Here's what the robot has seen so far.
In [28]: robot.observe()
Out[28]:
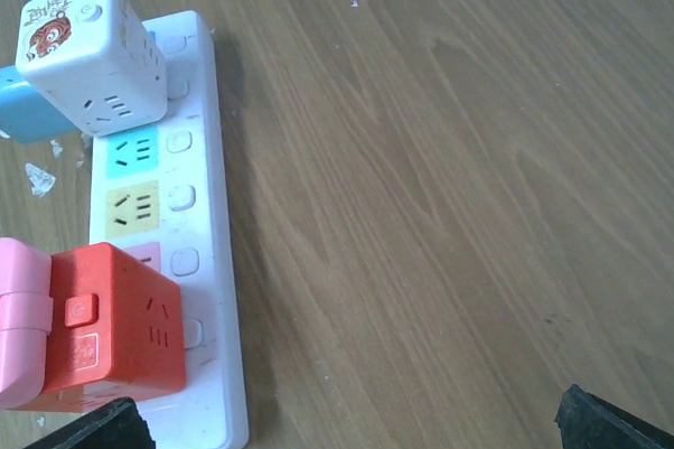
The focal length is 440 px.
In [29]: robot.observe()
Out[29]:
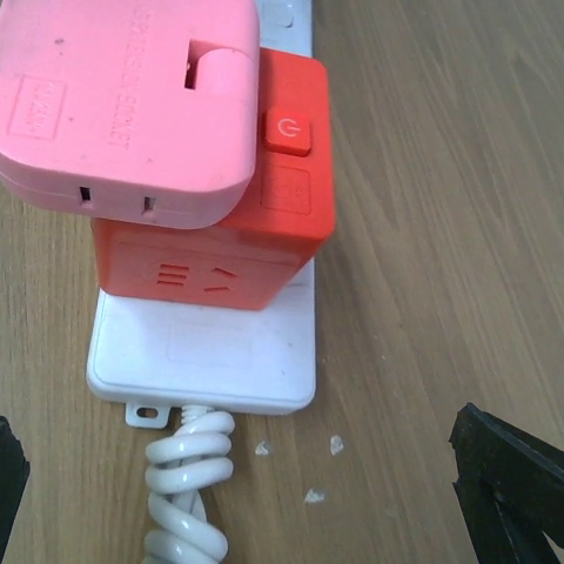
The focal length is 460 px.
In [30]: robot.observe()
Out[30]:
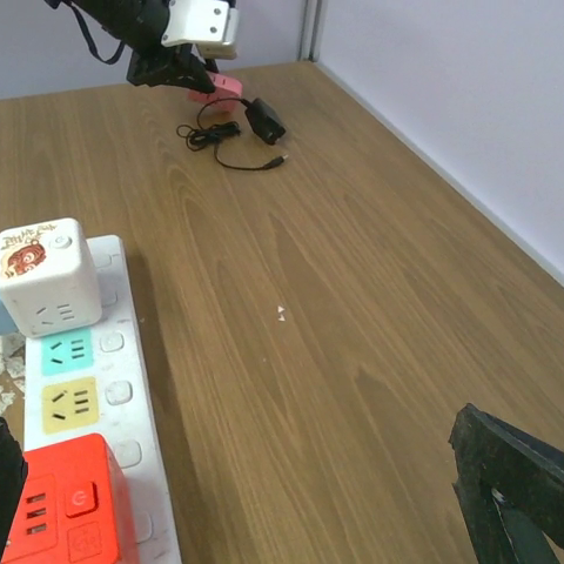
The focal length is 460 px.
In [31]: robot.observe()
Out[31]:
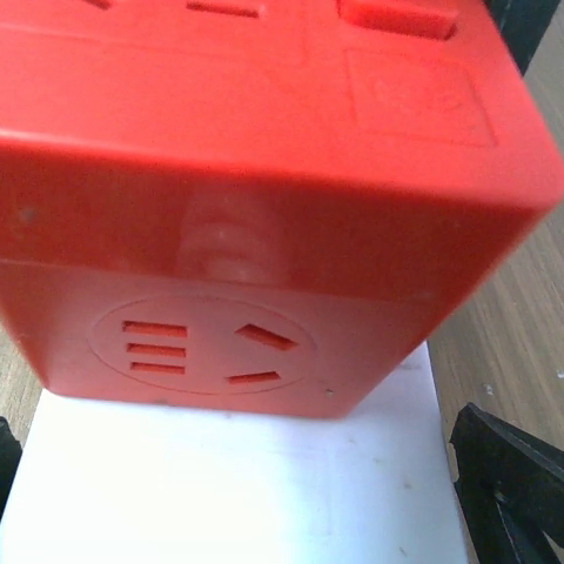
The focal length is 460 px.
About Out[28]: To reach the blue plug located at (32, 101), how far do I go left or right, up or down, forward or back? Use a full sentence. In gripper coordinates, the offset from the fingertips to the blue plug located at (32, 101) is 18.6 cm to the left, 4.9 cm up and 19.7 cm forward.
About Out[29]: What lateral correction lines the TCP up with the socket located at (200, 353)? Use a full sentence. With respect to the gripper tips, the lateral displacement of the socket located at (200, 353) is 1.2 cm to the left.
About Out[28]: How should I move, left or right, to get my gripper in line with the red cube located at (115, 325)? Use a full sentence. The side of the gripper that the red cube located at (115, 325) is on is the left.
